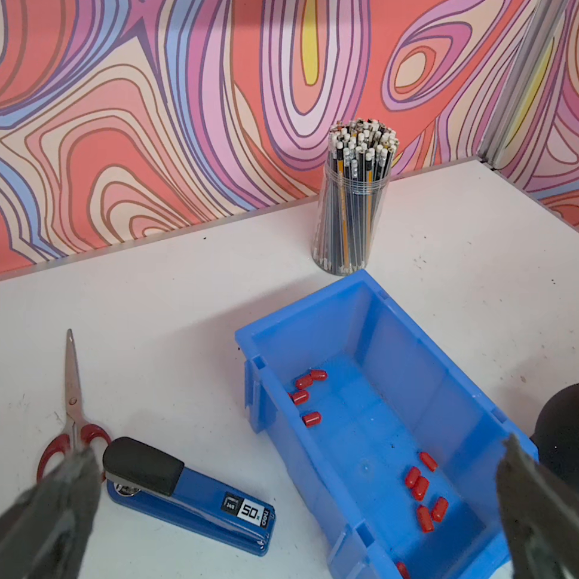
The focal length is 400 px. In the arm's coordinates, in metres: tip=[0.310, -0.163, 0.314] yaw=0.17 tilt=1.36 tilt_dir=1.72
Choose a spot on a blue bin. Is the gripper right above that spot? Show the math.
Blue bin: pixel (395, 401)
Going straight down, the gripper lands: below the picture
Gap right in the picture ≈ 0.139 m
Gap up in the picture ≈ 0.189 m
Picture right, in the arm's axes = (cos(yaw), sin(yaw)) = (cos(0.17), sin(0.17)) = (0.986, 0.169)
Picture up, in the arm's axes = (-sin(yaw), cos(yaw)) = (-0.169, 0.986)
Move = gap right * picture right + gap up * picture up = 0.139 * (0.986, 0.169) + 0.189 * (-0.169, 0.986) = (0.105, 0.210) m
Goal = tip + move = (0.310, -0.163) + (0.105, 0.210) = (0.415, 0.047) m
Distance to move = sqrt(0.105^2 + 0.210^2) = 0.235 m
Lined up (within 0.02 m)? 0.235 >= 0.02, so no
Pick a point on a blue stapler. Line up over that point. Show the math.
Blue stapler: pixel (161, 489)
Going straight down, the gripper lands: below the picture
Gap right in the picture ≈ -0.078 m
Gap up in the picture ≈ 0.088 m
Picture right, in the arm's axes = (cos(yaw), sin(yaw)) = (cos(0.17), sin(0.17)) = (0.986, 0.169)
Picture up, in the arm's axes = (-sin(yaw), cos(yaw)) = (-0.169, 0.986)
Move = gap right * picture right + gap up * picture up = -0.078 * (0.986, 0.169) + 0.088 * (-0.169, 0.986) = (-0.092, 0.074) m
Goal = tip + move = (0.310, -0.163) + (-0.092, 0.074) = (0.218, -0.089) m
Distance to move = sqrt((-0.092)^2 + 0.074^2) = 0.118 m
Lined up already (within 0.02 m)? 0.118 >= 0.02, so no
